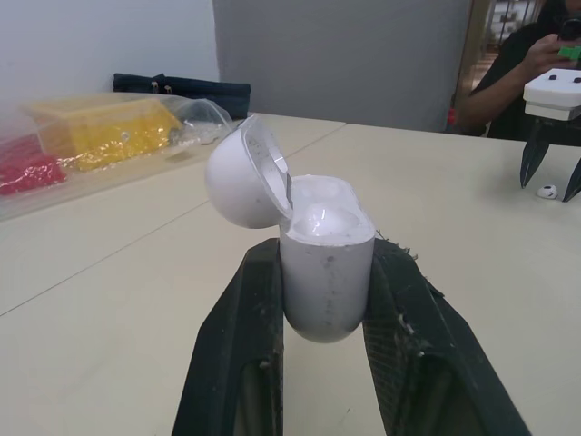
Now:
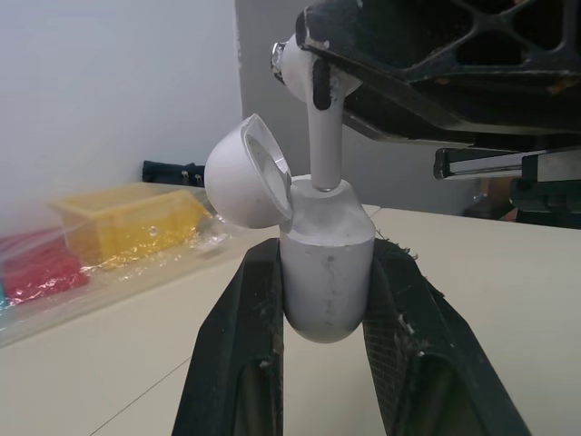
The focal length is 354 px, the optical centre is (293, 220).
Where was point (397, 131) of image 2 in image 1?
moved
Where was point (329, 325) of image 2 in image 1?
on the gripper
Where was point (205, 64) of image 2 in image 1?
out of view
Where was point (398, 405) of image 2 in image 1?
on the gripper
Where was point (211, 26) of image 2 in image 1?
out of view
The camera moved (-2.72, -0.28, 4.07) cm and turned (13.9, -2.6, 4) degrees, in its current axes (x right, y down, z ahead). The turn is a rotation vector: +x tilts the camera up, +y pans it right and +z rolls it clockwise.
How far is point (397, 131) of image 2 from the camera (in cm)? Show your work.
Same point in image 1: it moved, so can't triangulate
Depth by eye ~ 8.3 cm
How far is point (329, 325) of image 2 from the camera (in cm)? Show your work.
Same point in image 1: it moves with the camera, so can't triangulate
Depth by eye ~ 7.6 cm
